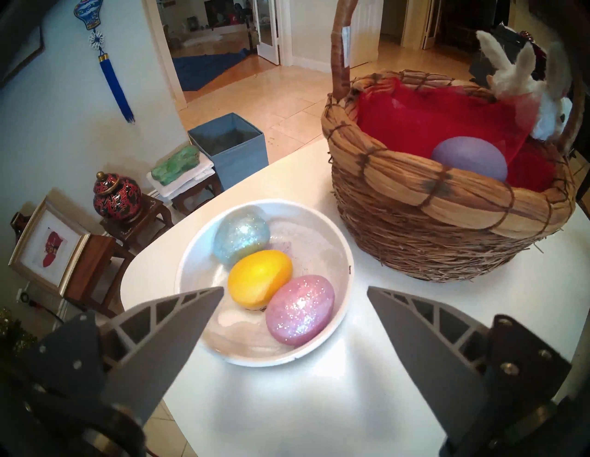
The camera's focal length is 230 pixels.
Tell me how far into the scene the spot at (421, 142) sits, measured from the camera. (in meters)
Its depth is about 0.209 meters.
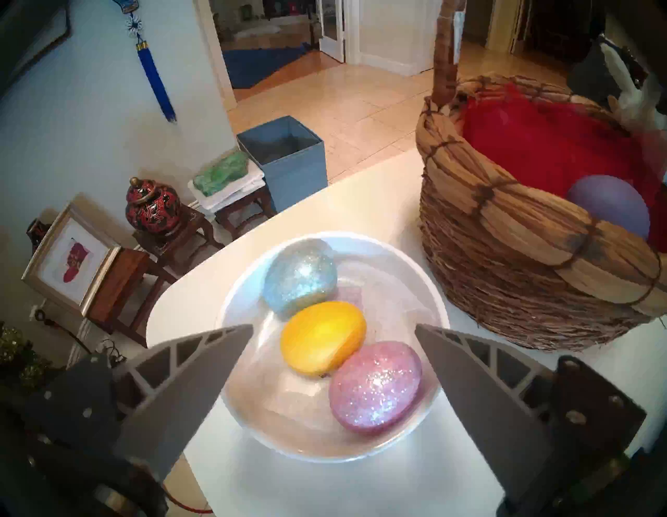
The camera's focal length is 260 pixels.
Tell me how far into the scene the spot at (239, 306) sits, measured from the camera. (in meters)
Its depth is about 0.162 meters.
